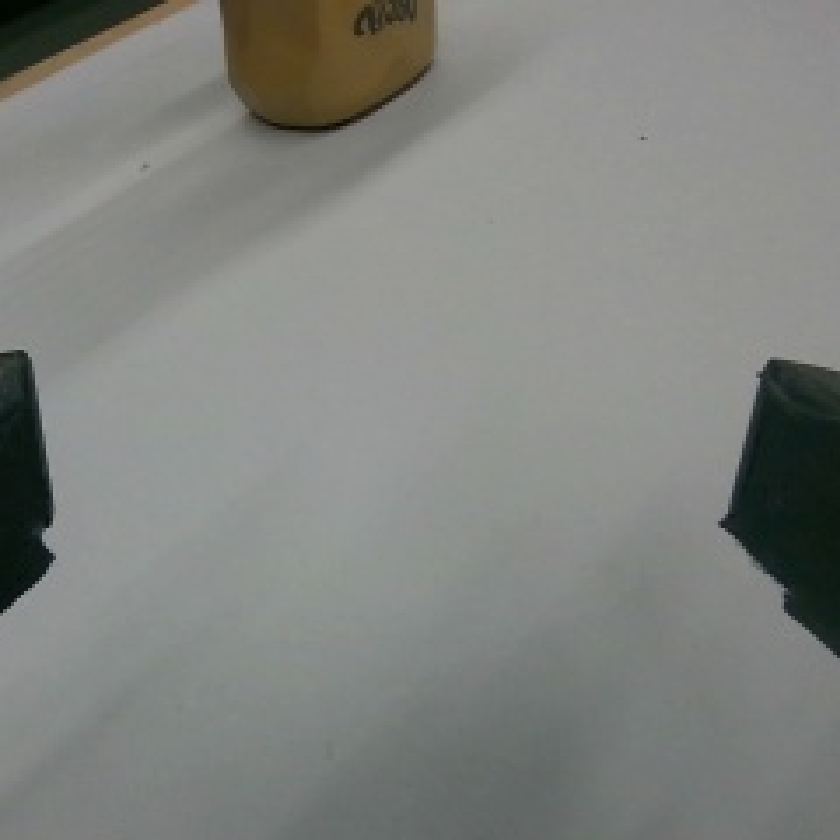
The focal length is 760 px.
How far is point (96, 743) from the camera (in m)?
0.136
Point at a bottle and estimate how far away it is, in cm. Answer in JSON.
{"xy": [327, 57], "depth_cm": 26.5}
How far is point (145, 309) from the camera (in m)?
0.228
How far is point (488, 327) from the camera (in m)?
0.193
